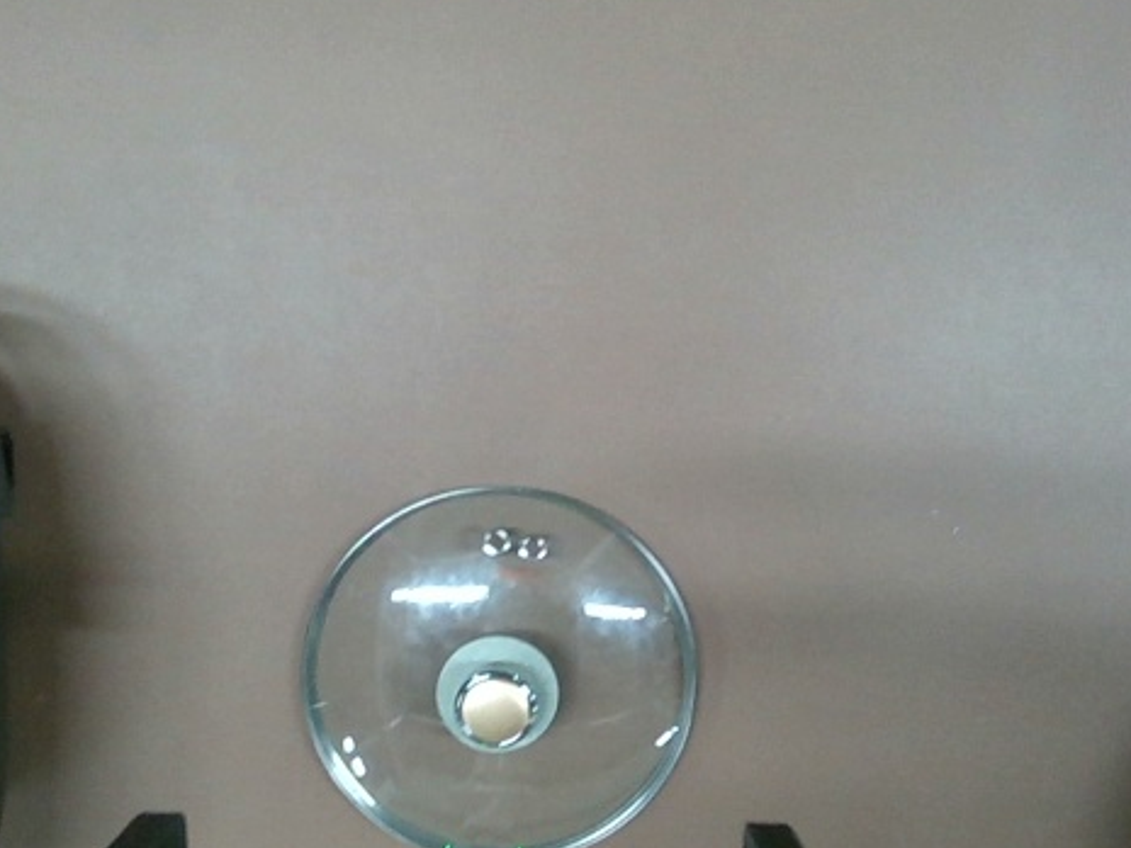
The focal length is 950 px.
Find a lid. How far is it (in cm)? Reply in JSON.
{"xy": [499, 676], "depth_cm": 53.0}
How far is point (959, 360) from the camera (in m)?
0.558
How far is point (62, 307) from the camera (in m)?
0.548
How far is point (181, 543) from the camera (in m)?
0.570
